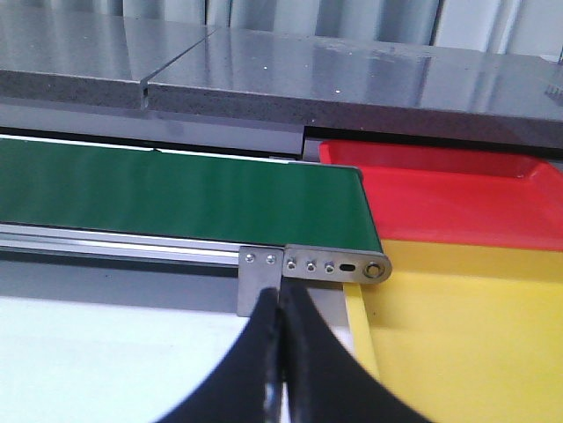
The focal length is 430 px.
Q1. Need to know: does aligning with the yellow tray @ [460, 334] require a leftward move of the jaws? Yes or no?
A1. no

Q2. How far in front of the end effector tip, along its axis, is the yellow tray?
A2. 7.4 in

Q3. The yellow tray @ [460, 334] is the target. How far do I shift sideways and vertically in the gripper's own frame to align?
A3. right by 5.6 in; down by 5.9 in

